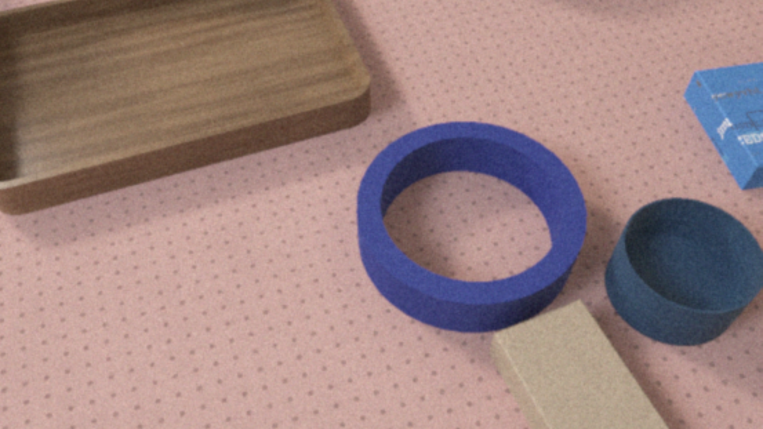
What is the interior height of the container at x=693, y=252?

Around 1.0 inches

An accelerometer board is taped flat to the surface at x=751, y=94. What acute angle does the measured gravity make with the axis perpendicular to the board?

Around 0 deg

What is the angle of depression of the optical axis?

Around 53 deg

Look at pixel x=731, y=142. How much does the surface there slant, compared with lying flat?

Around 89 deg

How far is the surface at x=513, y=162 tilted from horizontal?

Around 90 deg

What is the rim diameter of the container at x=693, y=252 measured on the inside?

Around 2.1 inches

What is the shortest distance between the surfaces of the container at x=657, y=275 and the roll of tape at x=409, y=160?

Around 0.5 inches

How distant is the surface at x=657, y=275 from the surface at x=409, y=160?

Around 4.6 inches

